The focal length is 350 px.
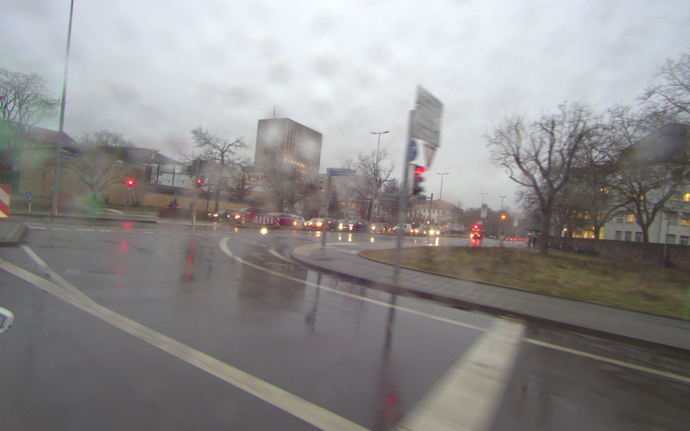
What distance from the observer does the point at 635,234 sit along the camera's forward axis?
58990mm

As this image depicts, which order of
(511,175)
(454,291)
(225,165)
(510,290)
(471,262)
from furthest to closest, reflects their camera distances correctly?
(225,165), (511,175), (471,262), (510,290), (454,291)

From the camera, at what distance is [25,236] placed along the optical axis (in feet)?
33.5

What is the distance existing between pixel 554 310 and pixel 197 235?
45.2 feet

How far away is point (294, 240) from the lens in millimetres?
18503

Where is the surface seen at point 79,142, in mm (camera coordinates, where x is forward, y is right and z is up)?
(9350, -7049, 2109)

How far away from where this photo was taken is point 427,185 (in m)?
10.1

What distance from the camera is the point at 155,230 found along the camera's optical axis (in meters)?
16.1

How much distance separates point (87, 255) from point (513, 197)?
212 ft

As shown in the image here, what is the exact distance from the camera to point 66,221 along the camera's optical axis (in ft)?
30.4

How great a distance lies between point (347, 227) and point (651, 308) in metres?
36.6

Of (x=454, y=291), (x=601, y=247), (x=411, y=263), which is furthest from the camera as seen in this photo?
(x=601, y=247)

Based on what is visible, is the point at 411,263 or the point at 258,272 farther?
the point at 411,263

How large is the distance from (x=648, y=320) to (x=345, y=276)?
7.18 m

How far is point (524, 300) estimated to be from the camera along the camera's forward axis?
8835 millimetres

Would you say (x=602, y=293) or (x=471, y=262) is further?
(x=471, y=262)

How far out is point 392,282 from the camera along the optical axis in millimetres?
9516

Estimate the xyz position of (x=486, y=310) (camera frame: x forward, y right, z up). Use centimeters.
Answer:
(785, 309, -182)

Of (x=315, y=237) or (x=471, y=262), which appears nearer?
(x=471, y=262)

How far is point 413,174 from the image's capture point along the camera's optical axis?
31.9ft

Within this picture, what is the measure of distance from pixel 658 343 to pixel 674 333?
115cm

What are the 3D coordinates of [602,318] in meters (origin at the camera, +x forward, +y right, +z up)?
(7.77, 5.61, -1.97)

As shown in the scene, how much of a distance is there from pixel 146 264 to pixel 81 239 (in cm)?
246
